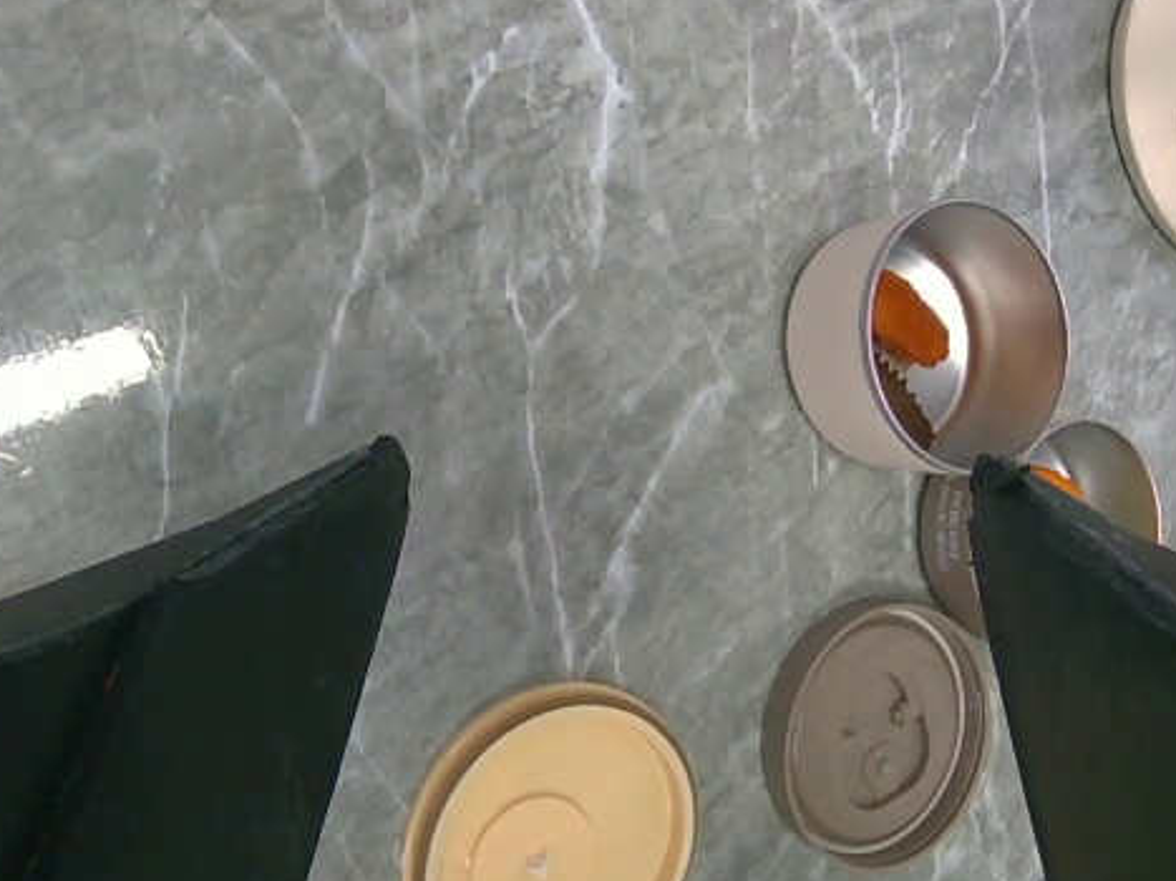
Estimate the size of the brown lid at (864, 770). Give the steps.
Actual span ~ 11.4 cm
Endpoints: (839, 860), (911, 605)
Span in the image = sqrt((911 - 839)**2 + (860 - 605)**2) = 265 px
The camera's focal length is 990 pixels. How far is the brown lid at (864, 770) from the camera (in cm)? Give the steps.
Distance = focal length * actual span / span in the image = 990 * 11.4 / 265 = 42.6 cm
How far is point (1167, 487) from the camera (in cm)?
56.8
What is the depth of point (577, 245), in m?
0.390
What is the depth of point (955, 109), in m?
0.497
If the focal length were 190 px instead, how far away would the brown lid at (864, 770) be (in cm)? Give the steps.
Distance = focal length * actual span / span in the image = 190 * 11.4 / 265 = 8.2 cm
